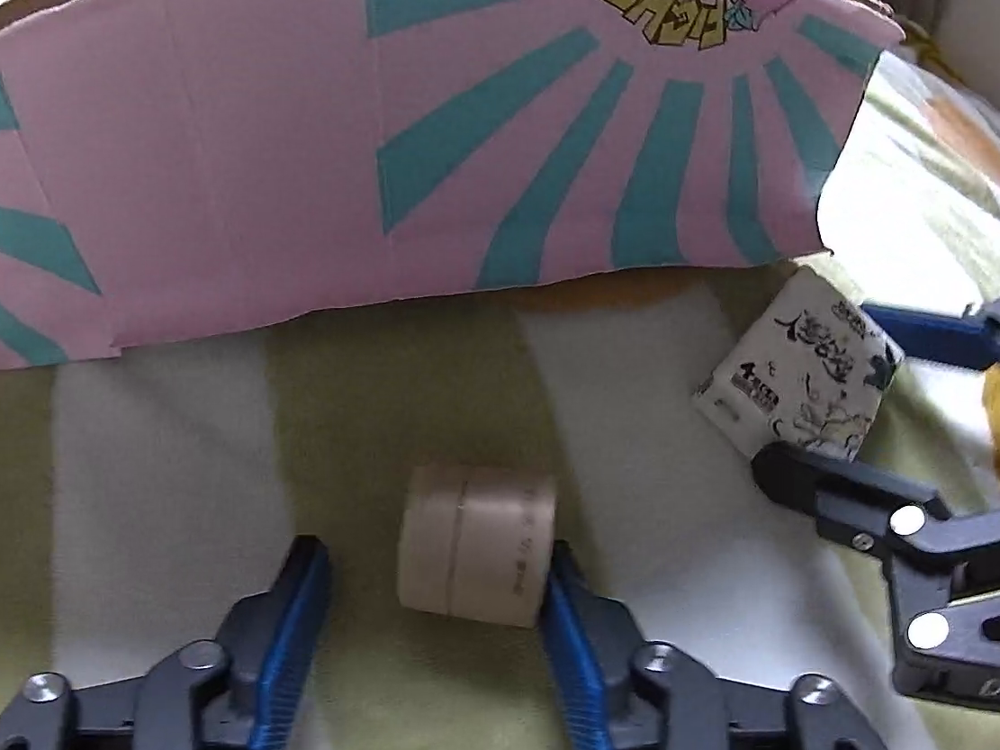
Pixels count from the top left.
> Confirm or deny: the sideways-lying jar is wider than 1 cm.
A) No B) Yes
B)
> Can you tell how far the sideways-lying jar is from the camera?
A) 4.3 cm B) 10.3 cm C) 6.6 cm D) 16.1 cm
B)
